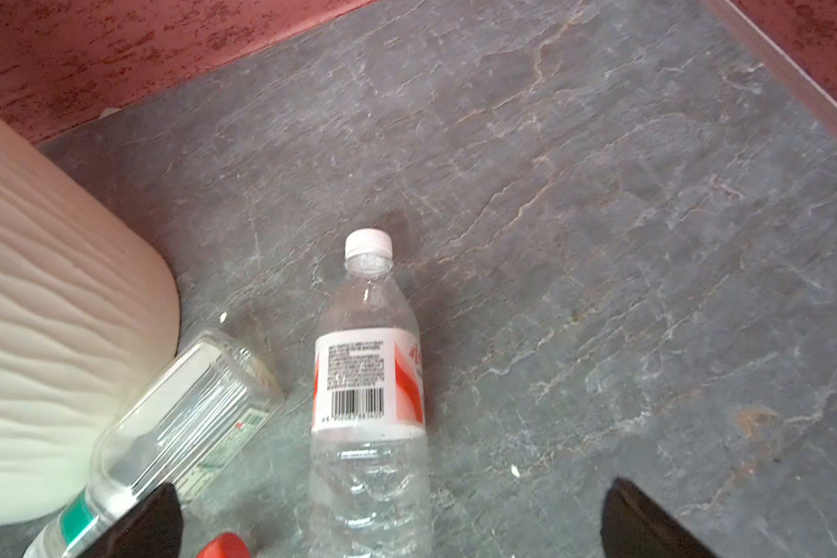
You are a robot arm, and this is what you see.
- Gripper needs to line up with the green-banded bottle at <176, 425>. Right or left?
A. right
B. left
- B.
- Moving the green-banded bottle at <176, 425> toward the white-capped bottle at <369, 419>: is that a move to the left or to the right in this view?
A. left
B. right
- B.
